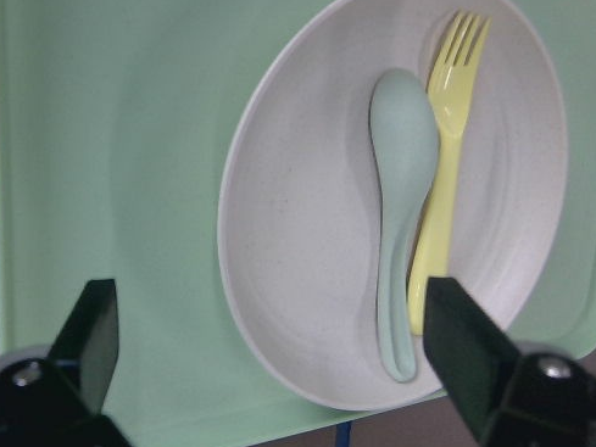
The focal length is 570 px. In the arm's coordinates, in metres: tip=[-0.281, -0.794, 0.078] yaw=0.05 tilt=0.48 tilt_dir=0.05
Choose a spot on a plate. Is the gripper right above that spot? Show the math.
Plate: pixel (299, 193)
Where the gripper would land: (171, 222)
Offset right in the image ≈ 0.059 m
Offset up in the image ≈ 0.004 m
Image right, in the arm's axes = (cos(yaw), sin(yaw)) = (cos(0.05), sin(0.05)) = (0.999, 0.050)
Image up, in the arm's axes = (-sin(yaw), cos(yaw)) = (-0.050, 0.999)
Move = offset right × image right + offset up × image up = 0.059 × (0.999, 0.050) + 0.004 × (-0.050, 0.999) = (0.059, 0.007) m
Target = tip + move = (-0.281, -0.794) + (0.059, 0.007) = (-0.222, -0.787) m
Distance to move = √(0.059² + 0.007²) = 0.059 m
Lined up (within 0.02 m)? 0.059 ≥ 0.02, so no
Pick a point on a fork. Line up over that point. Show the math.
Fork: pixel (451, 83)
Where the gripper would land: (171, 222)
Offset right in the image ≈ 0.139 m
Offset up in the image ≈ 0.049 m
Image right, in the arm's axes = (cos(yaw), sin(yaw)) = (cos(0.05), sin(0.05)) = (0.999, 0.050)
Image up, in the arm's axes = (-sin(yaw), cos(yaw)) = (-0.050, 0.999)
Move = offset right × image right + offset up × image up = 0.139 × (0.999, 0.050) + 0.049 × (-0.050, 0.999) = (0.136, 0.056) m
Target = tip + move = (-0.281, -0.794) + (0.136, 0.056) = (-0.145, -0.738) m
Distance to move = √(0.136² + 0.056²) = 0.147 m
Lined up already (within 0.02 m)? 0.147 ≥ 0.02, so no
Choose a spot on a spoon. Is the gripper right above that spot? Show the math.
Spoon: pixel (405, 137)
Where the gripper would land: (171, 222)
Offset right in the image ≈ 0.104 m
Offset up in the image ≈ 0.028 m
Image right, in the arm's axes = (cos(yaw), sin(yaw)) = (cos(0.05), sin(0.05)) = (0.999, 0.050)
Image up, in the arm's axes = (-sin(yaw), cos(yaw)) = (-0.050, 0.999)
Move = offset right × image right + offset up × image up = 0.104 × (0.999, 0.050) + 0.028 × (-0.050, 0.999) = (0.102, 0.033) m
Target = tip + move = (-0.281, -0.794) + (0.102, 0.033) = (-0.179, -0.761) m
Distance to move = √(0.102² + 0.033²) = 0.107 m
Lined up (within 0.02 m)? 0.107 ≥ 0.02, so no
